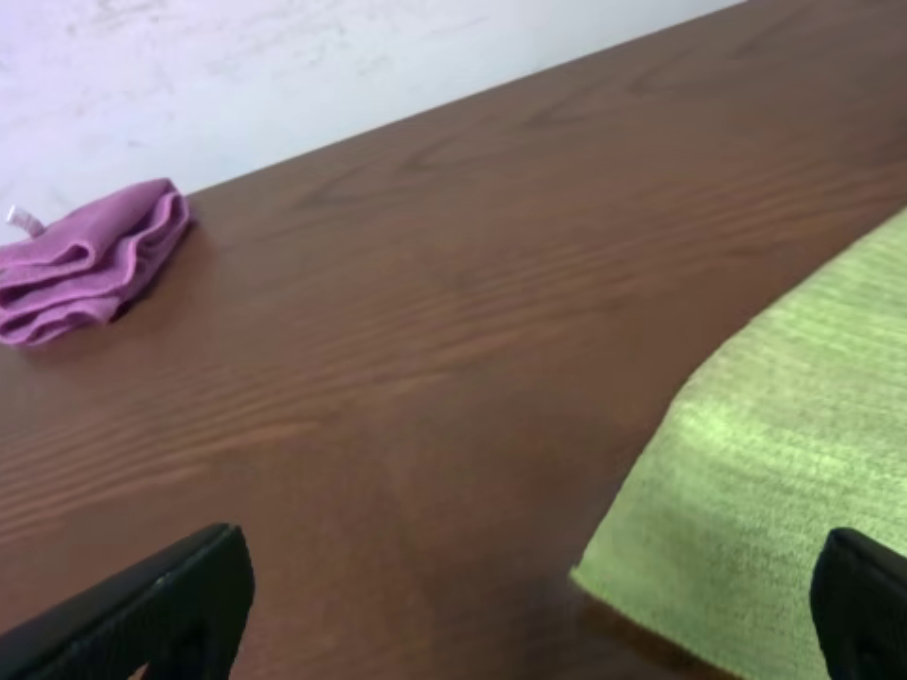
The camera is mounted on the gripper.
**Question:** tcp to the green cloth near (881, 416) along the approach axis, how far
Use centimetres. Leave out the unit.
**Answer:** 14

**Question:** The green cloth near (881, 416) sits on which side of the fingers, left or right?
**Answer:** right

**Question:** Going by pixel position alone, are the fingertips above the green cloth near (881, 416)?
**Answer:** no

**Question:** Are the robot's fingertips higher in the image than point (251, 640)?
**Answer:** yes

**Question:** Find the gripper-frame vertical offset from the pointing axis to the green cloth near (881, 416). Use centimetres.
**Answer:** down by 6

